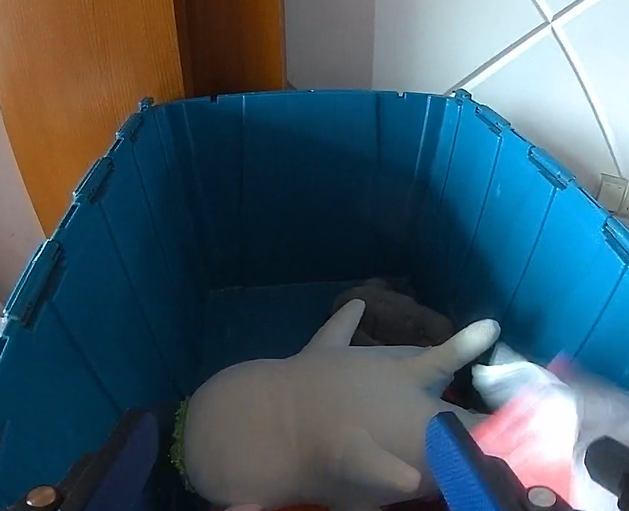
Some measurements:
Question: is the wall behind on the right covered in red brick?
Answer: no, it's covered in white tiles.

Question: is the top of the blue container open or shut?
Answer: it's open

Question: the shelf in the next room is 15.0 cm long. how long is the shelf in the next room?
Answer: 15.0 cm

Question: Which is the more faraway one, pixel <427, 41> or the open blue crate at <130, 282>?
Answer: pixel <427, 41>

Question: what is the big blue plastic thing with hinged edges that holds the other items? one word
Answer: crate

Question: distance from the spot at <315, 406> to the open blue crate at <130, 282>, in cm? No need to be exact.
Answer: 18

